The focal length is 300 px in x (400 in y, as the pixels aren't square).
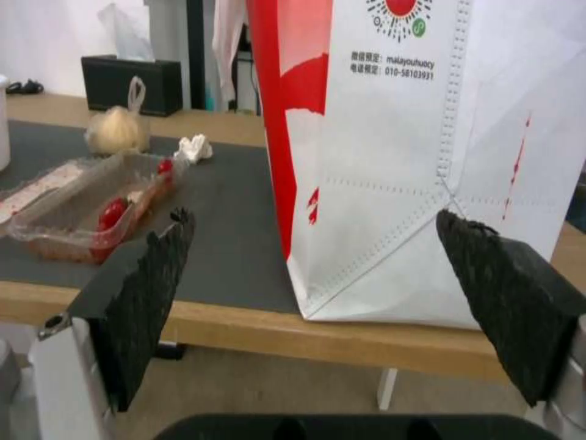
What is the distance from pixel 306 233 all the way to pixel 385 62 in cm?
10.8

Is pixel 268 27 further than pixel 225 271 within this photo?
No

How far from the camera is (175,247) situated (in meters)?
0.101

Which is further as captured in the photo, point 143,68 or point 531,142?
point 143,68

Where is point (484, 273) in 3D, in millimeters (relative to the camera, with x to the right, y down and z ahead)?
(61, 13, 95)

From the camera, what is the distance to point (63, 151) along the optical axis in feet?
1.617

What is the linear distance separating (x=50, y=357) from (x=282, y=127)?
0.655ft

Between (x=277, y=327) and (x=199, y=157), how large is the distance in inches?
12.93

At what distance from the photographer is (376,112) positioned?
204mm

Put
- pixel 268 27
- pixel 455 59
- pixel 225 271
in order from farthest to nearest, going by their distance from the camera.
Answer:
1. pixel 225 271
2. pixel 268 27
3. pixel 455 59

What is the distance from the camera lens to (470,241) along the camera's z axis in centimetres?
10.0

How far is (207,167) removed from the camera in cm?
49.8

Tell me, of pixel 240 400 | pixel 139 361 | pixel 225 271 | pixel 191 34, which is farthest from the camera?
pixel 240 400

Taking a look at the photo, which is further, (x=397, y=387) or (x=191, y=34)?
(x=397, y=387)

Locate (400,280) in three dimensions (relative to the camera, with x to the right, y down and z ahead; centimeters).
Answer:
(8.3, 3.5, 23.2)

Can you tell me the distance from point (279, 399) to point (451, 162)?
42.45 inches

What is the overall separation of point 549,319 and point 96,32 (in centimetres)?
104.3

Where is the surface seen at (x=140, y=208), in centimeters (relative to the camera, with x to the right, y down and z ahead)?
(-17.1, -1.0, 32.8)

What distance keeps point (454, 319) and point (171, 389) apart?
3.673ft

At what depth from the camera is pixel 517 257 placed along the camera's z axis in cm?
8.5

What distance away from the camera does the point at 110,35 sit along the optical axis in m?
0.812

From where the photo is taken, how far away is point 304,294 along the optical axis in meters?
0.250

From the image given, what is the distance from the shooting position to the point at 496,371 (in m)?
0.249
